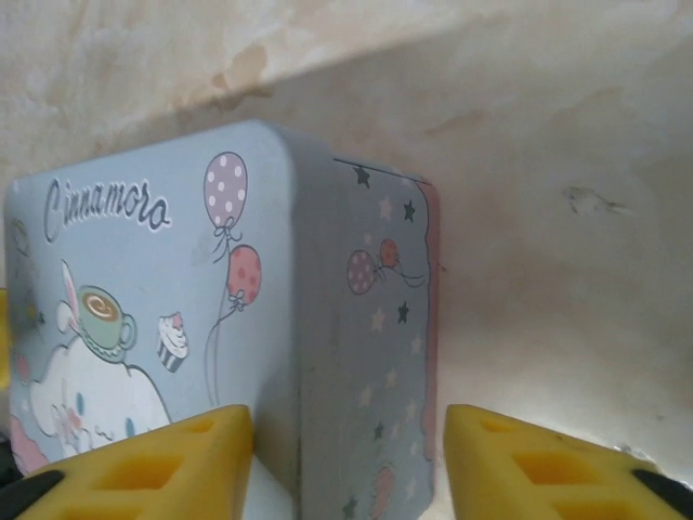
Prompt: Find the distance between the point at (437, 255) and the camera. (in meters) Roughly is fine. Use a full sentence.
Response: The depth of the point at (437, 255) is 0.14 m.

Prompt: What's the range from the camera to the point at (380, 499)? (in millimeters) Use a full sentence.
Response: Seen from the camera, the point at (380, 499) lies at a depth of 117 mm.

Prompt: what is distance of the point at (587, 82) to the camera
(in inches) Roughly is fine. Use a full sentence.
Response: The distance from the camera to the point at (587, 82) is 5 in.

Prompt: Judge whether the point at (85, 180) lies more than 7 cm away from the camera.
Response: yes

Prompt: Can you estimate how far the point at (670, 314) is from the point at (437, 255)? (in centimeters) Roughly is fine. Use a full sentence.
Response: The distance separating the point at (437, 255) and the point at (670, 314) is roughly 7 cm.

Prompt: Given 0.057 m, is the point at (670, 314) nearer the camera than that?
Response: no

